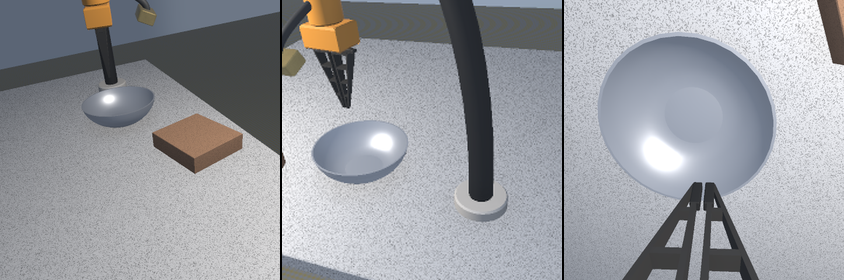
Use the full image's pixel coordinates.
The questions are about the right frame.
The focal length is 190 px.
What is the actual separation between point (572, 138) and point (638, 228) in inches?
7.54

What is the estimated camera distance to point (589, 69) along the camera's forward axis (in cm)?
23.8

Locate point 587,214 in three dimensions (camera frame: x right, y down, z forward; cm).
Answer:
(-20.6, 13.2, 35.4)

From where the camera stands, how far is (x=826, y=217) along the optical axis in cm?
29.7

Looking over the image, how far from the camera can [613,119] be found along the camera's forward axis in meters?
0.22

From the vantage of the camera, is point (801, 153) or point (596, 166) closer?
point (801, 153)

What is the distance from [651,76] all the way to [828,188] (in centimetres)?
28.3

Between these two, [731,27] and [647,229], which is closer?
[731,27]

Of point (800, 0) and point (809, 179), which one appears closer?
point (800, 0)

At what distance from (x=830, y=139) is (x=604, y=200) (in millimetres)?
358

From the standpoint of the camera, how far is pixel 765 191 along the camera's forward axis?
28.8 cm

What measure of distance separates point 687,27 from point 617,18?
75mm

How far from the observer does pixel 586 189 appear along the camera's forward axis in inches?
12.88

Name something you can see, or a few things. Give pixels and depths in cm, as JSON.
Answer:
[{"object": "bowl", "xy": [686, 114], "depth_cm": 24.5}]

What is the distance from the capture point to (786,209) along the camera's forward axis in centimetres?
29.9

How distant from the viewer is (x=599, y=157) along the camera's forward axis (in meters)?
0.29

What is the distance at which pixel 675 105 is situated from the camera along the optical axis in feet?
0.79

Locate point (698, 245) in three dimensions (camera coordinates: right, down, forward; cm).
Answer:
(-1.0, 19.5, 35.9)
